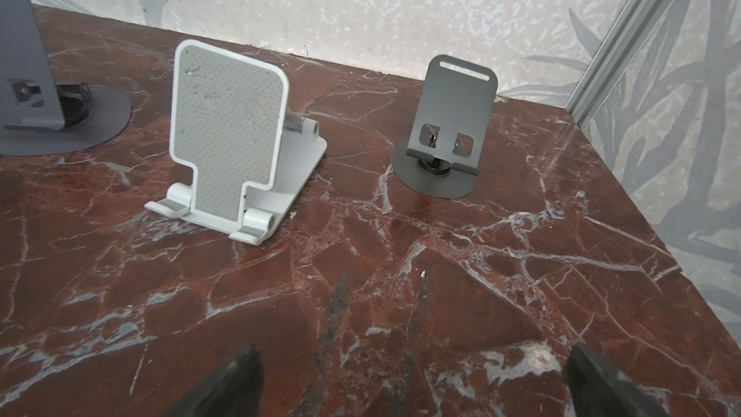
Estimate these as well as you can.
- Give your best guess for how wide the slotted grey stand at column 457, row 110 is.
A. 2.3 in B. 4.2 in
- A
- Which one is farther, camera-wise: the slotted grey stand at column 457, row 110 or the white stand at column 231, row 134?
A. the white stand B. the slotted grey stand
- B
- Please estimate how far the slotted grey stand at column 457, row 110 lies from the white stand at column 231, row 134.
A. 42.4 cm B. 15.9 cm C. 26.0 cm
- B
